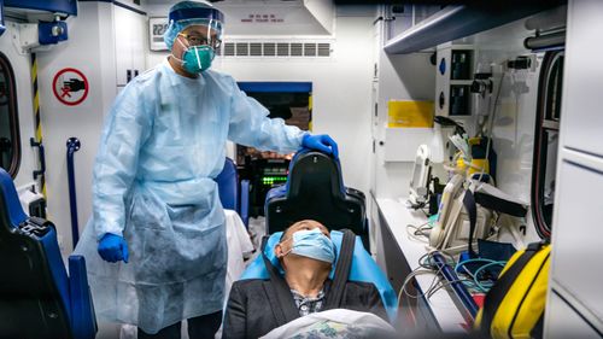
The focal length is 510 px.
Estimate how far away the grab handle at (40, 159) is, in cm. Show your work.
Opposite edges: (31, 137), (41, 178)
True span ~ 29.9 cm
Span in the image = sqrt((41 - 31)**2 + (178 - 137)**2) = 42 px
Distance from the camera = focal length * true span / span in the image = 510 * 29.9 / 42 = 363.1 cm
